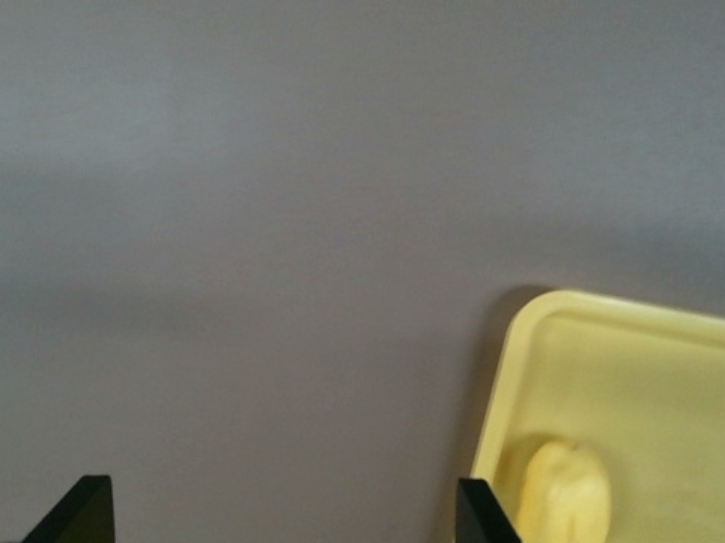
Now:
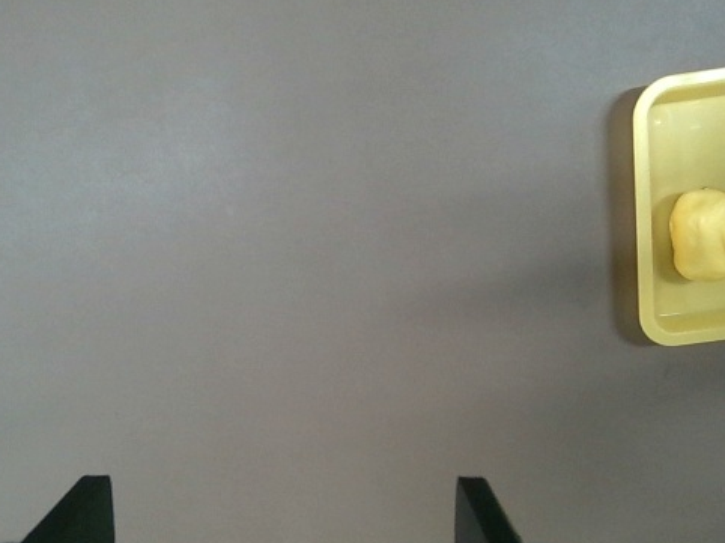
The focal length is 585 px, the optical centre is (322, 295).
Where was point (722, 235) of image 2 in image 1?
[572, 520]
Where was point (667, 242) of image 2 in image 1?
[516, 488]
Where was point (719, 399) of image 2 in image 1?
out of view
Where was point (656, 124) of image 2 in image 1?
[542, 340]
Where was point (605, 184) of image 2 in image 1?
[459, 391]
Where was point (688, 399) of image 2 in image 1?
out of view
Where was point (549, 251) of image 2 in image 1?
[365, 447]
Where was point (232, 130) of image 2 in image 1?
[24, 165]
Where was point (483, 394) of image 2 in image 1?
out of view
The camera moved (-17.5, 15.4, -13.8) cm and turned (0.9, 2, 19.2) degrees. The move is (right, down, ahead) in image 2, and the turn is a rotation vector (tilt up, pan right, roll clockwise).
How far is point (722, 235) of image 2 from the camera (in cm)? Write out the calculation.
Same point in image 1: (572, 520)
Lens distortion: small
Without the rotation = (572, 520) rotated by (-0.9, -2, -19.2) degrees = (610, 436)
Disparity in y = 436 - 235 = 201 px
Pixels from centre = 436 - 295 = 141 px
Depth = (focal length · move down - pixels from centre · move ahead) / disparity = (585 · 15.4 - 141 · (-13.8)) / 201 = (9009 - (-1945.8)) / 201 = 10954.8 / 201 = 54.5 cm
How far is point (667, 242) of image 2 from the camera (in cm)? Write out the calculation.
Same point in image 1: (516, 488)
Lens distortion: small
Without the rotation = (516, 488) rotated by (-0.9, -2, -19.2) degrees = (548, 425)
Disparity in y = 425 - 242 = 183 px
Pixels from centre = 425 - 295 = 130 px
Depth = (focal length · move down - pixels from centre · move ahead) / disparity = (585 · 15.4 - 130 · (-13.8)) / 183 = (9009 - (-1794)) / 183 = 10803 / 183 = 59.0 cm
